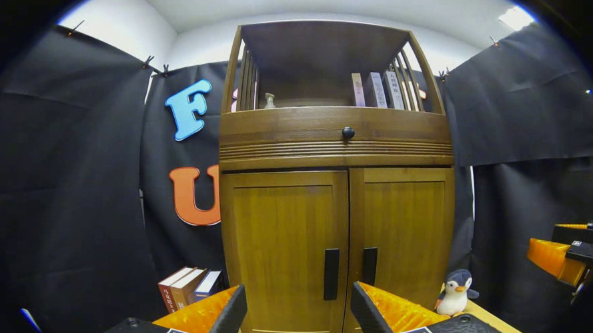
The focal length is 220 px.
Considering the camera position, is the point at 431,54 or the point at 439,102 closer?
the point at 439,102

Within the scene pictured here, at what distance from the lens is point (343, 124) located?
433mm

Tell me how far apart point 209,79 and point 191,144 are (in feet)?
1.290

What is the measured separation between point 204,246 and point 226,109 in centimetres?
71.0

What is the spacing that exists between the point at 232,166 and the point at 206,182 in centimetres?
51.9

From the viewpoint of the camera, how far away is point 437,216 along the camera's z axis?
1.327ft

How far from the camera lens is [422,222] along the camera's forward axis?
0.405 meters

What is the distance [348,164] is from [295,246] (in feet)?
0.725

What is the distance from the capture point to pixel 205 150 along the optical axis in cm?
88.7

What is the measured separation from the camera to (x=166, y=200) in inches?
32.76

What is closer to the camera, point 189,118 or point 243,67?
point 243,67

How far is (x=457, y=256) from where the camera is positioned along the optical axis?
0.857 meters

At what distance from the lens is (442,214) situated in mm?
405

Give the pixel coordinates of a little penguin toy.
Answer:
(455, 292)

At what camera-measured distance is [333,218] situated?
1.368ft

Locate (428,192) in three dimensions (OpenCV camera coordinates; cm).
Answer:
(29.7, 5.6, 41.1)

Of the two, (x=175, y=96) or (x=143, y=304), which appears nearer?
(x=143, y=304)

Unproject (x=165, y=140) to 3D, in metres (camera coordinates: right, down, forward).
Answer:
(-0.618, -0.162, 0.871)

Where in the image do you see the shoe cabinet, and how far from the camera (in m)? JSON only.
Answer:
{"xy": [337, 178], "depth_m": 0.424}
